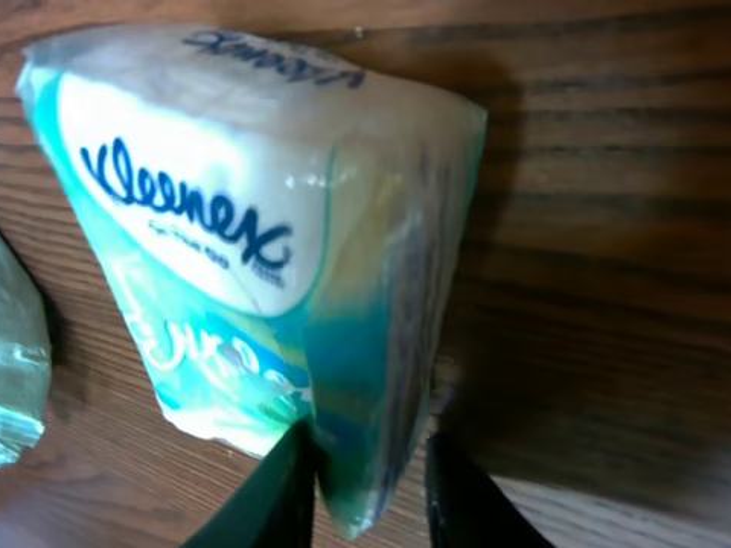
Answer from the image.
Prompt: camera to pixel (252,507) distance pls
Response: 2.5 in

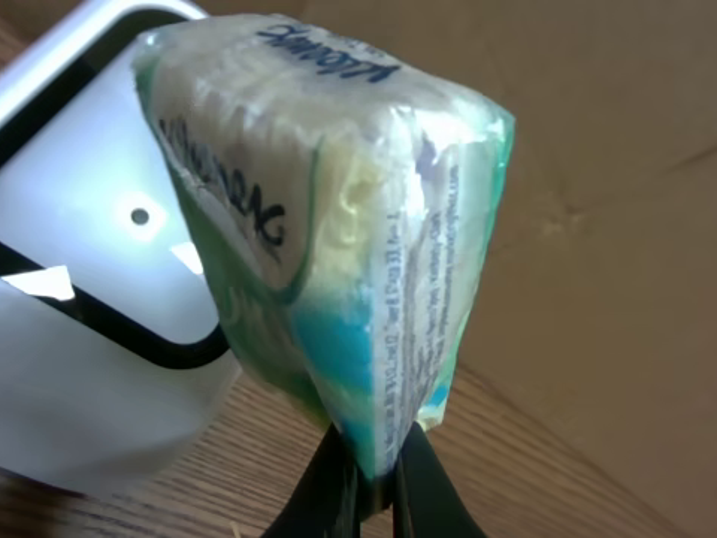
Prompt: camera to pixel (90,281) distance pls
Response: 4.6 in

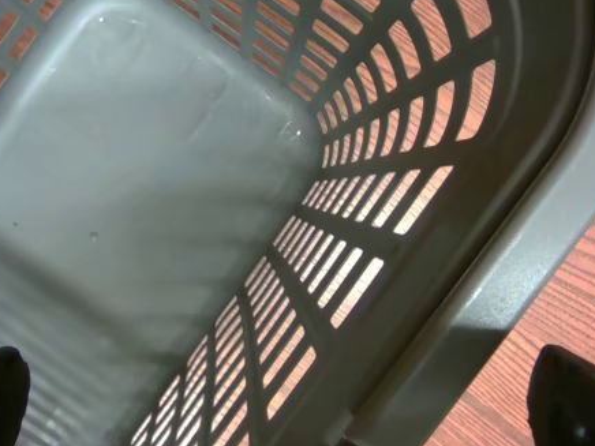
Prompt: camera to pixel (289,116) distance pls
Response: 13.6 in

